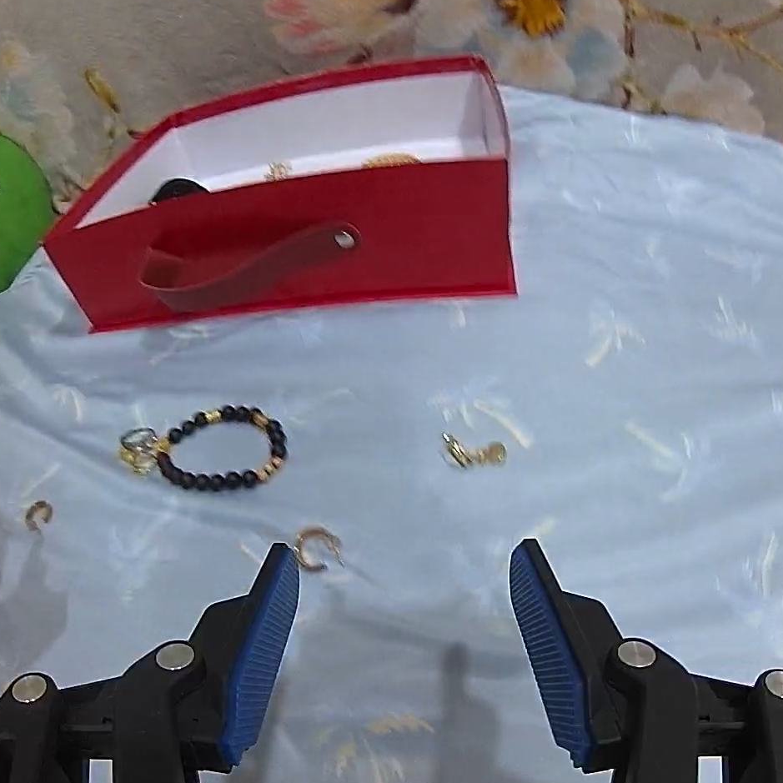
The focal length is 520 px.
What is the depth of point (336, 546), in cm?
20.0
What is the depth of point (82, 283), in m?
0.32
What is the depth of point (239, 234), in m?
0.28
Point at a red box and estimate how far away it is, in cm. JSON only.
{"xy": [338, 231], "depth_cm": 27.7}
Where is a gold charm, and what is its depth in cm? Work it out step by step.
Pixel: (486, 457)
Edge pixels: (447, 449), (505, 459)
Size in the image = √((505 − 447)² + (459 − 449)²) = 59 px
True size ≈ 2.6 cm
Distance = focal length × true size / size in the image = 520 × 2.6 / 59 = 22.9 cm
